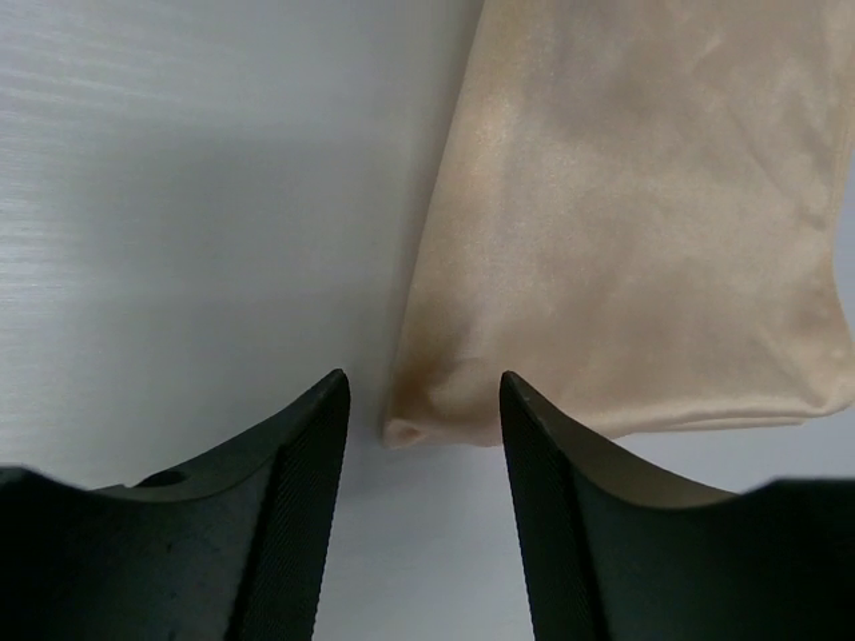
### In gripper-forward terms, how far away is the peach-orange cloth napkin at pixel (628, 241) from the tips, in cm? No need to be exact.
about 7 cm

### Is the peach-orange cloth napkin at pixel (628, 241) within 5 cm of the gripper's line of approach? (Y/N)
N

